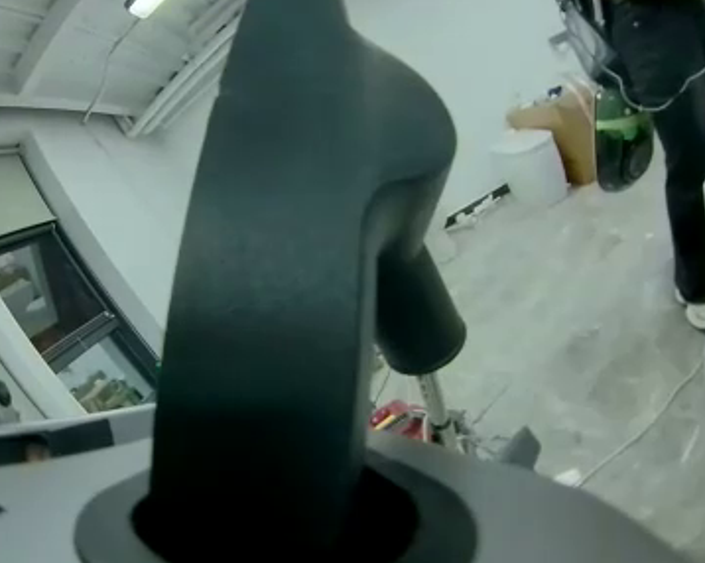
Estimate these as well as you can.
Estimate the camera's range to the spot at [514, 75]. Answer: 2.26 m.
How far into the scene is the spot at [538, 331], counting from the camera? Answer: 1.23 m.
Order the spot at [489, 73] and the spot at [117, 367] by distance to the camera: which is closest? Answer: The spot at [117, 367].
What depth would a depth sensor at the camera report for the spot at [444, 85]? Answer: 2.33 m.
